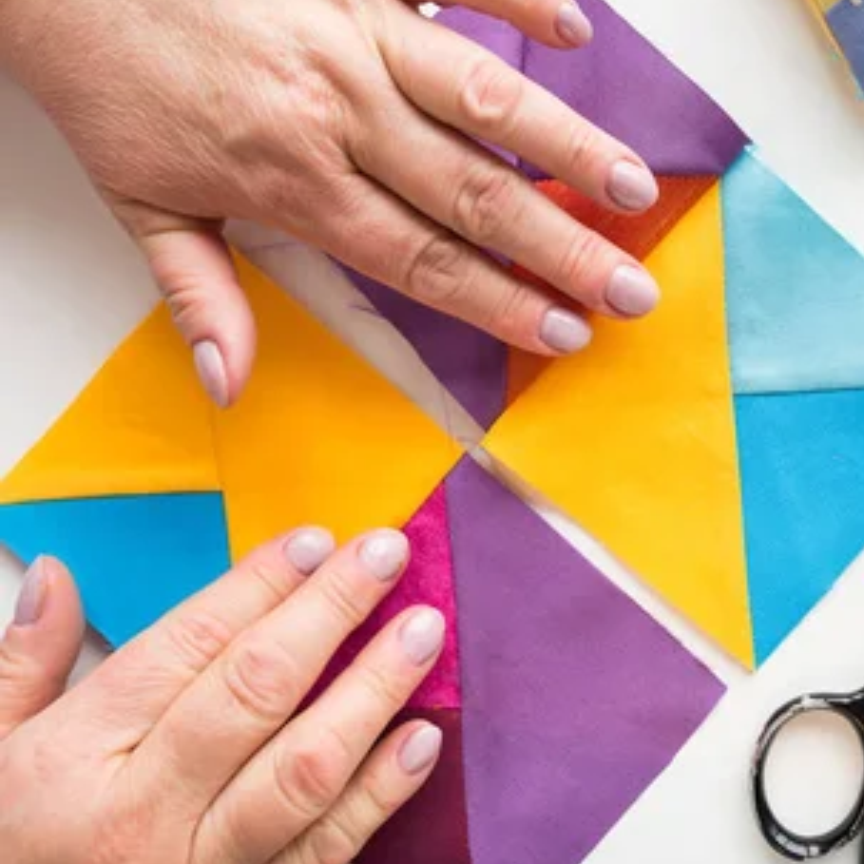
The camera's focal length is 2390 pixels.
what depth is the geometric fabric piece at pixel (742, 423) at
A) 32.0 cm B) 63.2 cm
B
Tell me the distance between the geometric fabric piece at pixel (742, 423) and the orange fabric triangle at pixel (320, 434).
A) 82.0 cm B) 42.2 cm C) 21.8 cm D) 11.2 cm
D
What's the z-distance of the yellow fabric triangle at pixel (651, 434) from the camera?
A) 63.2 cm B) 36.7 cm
A
